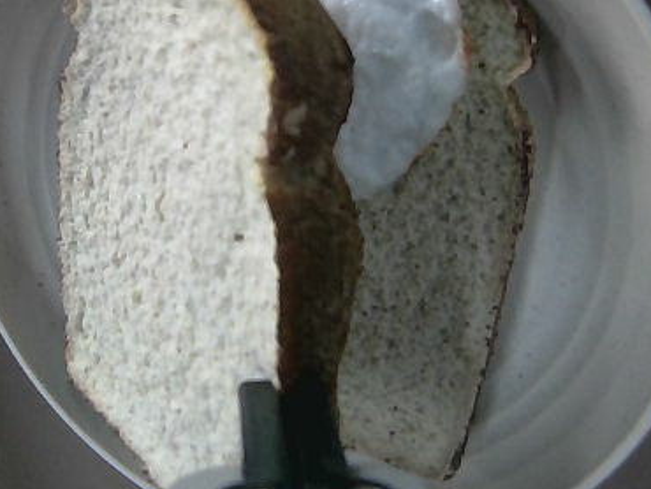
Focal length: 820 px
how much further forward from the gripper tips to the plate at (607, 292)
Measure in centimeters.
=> 3.2 centimeters
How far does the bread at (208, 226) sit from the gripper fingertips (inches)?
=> 1.7 inches
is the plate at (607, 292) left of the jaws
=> no
